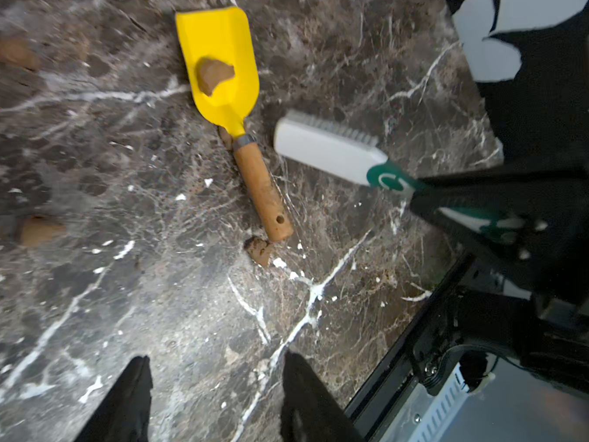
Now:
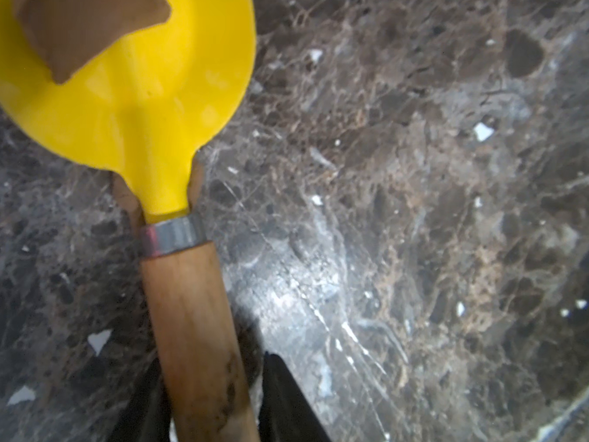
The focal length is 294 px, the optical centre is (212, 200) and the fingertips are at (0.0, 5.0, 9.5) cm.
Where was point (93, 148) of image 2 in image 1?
[216, 118]
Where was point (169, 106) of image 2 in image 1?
[235, 105]
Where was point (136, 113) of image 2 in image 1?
[227, 107]
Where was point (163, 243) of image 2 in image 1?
[242, 142]
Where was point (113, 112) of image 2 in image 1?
[221, 106]
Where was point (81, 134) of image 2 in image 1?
[213, 113]
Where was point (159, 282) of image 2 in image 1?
[241, 153]
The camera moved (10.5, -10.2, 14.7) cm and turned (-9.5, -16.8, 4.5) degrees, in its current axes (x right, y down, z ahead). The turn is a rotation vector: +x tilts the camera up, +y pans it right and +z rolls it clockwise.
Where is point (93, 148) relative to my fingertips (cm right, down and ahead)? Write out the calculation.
Same point in image 1: (216, 118)
Lens distortion: small
Without the rotation = (216, 118) rotated by (9.5, 16.8, -4.5) degrees = (299, 53)
Disparity in x = 299 - 93 = 206 px
Pixels from centre = 299 - 212 = 87 px
Depth = (focal length * move right - pixels from centre * move ahead) / disparity = (294 * 10.5 - 87 * 14.7) / 206 = (3087 - 1278.9) / 206 = 1808.1 / 206 = 8.8 cm
Right of the camera = (x - centre x) * depth / focal length = (93 - 212) * 8.8 / 294 = -3.6 cm
Down from the camera = (y - centre y) * depth / focal length = (148 - 200) * 8.8 / 294 = -1.6 cm
Offset = (right, down, depth) - fingertips = (-3.6, -1.6, 8.8) - (0.0, 5.0, 9.5) = (-3.6, -6.6, -0.7) cm
Between the fingers? no
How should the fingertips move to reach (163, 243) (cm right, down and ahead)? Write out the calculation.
Same point in image 1: (242, 142)
Lens distortion: small
Without the rotation = (242, 142) rotated by (9.5, 16.8, -4.5) degrees = (331, 76)
Disparity in x = 331 - 163 = 168 px
Pixels from centre = 331 - 212 = 119 px
Depth = (focal length * move right - pixels from centre * move ahead) / disparity = (294 * 10.5 - 119 * 14.7) / 168 = (3087 - 1749.3) / 168 = 1337.7 / 168 = 8.0 cm
Right of the camera = (x - centre x) * depth / focal length = (163 - 212) * 8.0 / 294 = -1.3 cm
Down from the camera = (y - centre y) * depth / focal length = (243 - 200) * 8.0 / 294 = 1.2 cm
Offset = (right, down, depth) - fingertips = (-1.3, 1.2, 8.0) - (0.0, 5.0, 9.5) = (-1.3, -3.8, -1.5) cm
Between the fingers? no
